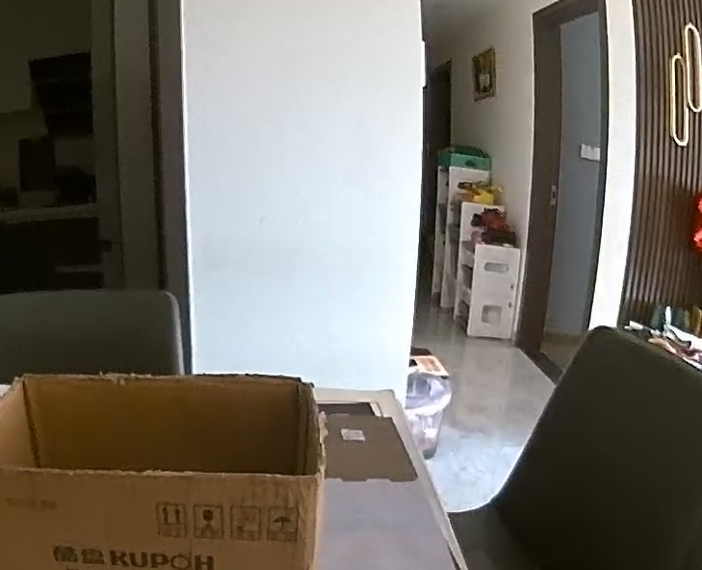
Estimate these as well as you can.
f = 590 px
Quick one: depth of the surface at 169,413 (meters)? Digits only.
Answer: 0.44
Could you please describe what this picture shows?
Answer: The picture shows an indoor room with an open cardboard box on a table, dark chairs on either side, and a hallway with white shelving in the background.
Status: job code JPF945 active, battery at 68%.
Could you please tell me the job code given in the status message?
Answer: The job code is JPF945.
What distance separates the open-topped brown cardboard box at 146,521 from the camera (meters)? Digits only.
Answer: 0.30
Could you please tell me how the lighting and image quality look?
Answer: Bright hallway, dim left side, slightly soft focus.
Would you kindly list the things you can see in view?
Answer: I can see a cardboard box, a table, two dark chairs, a waste bin, a white shelf unit, a framed picture and a doorway.
